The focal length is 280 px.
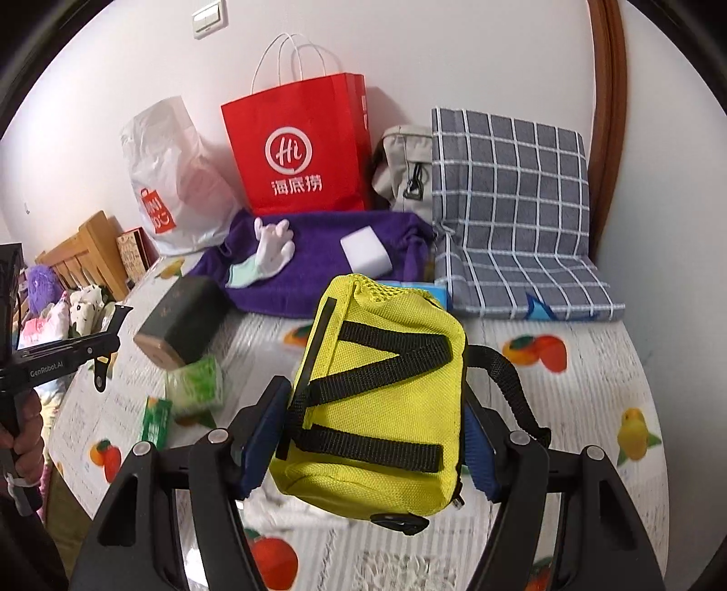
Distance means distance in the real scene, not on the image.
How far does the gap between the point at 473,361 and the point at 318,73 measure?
550 millimetres

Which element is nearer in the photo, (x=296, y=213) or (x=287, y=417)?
(x=287, y=417)

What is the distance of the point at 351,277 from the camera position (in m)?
0.134

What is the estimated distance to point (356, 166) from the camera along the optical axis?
40.9 centimetres

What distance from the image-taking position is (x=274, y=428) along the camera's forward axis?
8.7 centimetres

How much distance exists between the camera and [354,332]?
120 millimetres

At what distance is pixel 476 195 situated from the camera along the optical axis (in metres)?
0.344

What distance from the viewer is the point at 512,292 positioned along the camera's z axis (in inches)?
11.93

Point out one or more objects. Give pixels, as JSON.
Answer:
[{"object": "yellow mesh pouch", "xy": [377, 400]}]

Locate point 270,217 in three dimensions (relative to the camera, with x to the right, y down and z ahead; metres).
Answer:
(-0.186, -0.172, 0.484)

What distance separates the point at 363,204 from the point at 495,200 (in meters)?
0.221

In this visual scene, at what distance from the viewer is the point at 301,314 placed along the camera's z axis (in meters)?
0.331

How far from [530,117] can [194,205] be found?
0.658m

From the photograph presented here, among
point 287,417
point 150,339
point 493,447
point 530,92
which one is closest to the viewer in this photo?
point 493,447

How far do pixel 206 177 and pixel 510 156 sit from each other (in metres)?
0.519

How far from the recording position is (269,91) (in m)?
0.324

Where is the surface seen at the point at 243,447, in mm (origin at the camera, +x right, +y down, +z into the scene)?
(-36, 40, 68)

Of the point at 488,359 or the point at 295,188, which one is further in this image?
the point at 295,188
